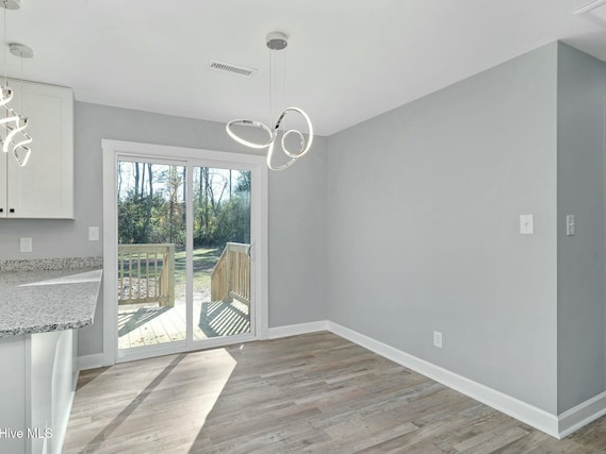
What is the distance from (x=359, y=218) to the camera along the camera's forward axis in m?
4.03

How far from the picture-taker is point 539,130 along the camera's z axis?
2.36m

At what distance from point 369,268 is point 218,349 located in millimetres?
1840

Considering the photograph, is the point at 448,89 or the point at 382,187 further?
the point at 382,187

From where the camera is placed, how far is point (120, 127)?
3420mm

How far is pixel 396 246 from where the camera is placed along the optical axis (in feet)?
11.6

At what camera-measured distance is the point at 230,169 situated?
13.2ft

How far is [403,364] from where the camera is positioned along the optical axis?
3.39 m

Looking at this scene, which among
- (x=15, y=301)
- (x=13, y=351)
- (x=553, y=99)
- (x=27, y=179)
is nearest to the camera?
(x=13, y=351)

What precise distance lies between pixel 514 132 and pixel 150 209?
326cm

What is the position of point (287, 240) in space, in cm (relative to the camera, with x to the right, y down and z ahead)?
(-20, 17, 431)

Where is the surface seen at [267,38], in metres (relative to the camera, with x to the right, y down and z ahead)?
(-0.22, -1.17, 2.20)

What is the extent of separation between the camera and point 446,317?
9.83 feet

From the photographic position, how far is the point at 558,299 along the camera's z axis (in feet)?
7.48

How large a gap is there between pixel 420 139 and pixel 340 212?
1.40 meters

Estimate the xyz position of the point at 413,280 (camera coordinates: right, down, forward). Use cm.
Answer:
(102, 49, 332)

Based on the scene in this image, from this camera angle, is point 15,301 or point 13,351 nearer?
point 13,351

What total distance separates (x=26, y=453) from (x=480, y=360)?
2771 mm

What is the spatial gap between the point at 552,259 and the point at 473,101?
1.30 m

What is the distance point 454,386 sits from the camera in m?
2.91

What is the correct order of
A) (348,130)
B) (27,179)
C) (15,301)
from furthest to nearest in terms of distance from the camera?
(348,130), (27,179), (15,301)

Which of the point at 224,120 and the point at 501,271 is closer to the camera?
the point at 501,271

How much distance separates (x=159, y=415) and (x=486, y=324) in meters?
2.45
